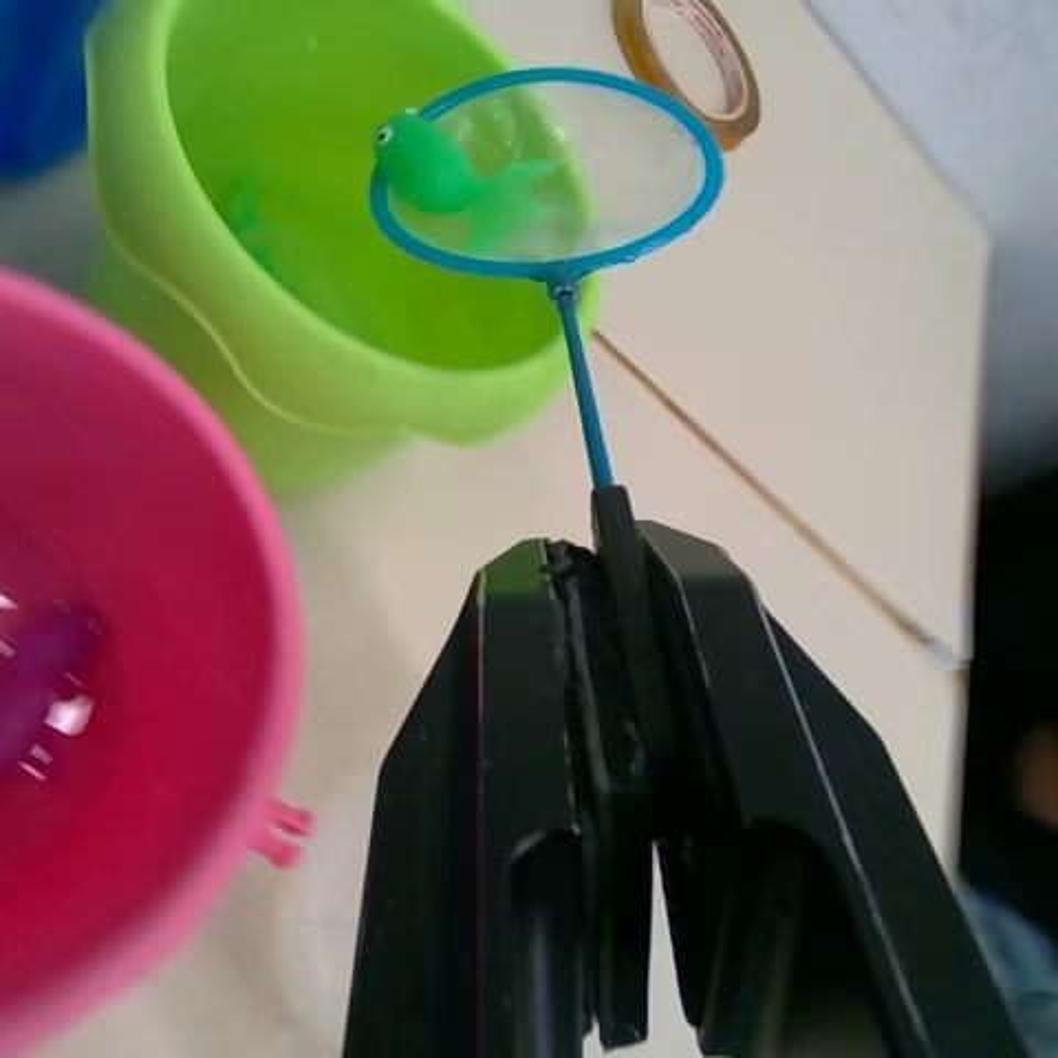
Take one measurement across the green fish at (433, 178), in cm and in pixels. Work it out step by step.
Actual size ≈ 3.6 cm
Edges: (374, 157), (538, 216)
Apparent size = √((538 − 374)² + (216 − 157)²) = 174 px
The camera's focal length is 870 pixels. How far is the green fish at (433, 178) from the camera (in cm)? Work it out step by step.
Distance = focal length × actual size / apparent size = 870 × 3.6 / 174 = 18.0 cm
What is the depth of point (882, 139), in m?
0.551
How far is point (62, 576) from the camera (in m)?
0.181
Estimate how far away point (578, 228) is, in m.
0.175
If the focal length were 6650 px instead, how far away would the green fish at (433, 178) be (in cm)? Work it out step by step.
Distance = focal length × actual size / apparent size = 6650 × 3.6 / 174 = 137.6 cm
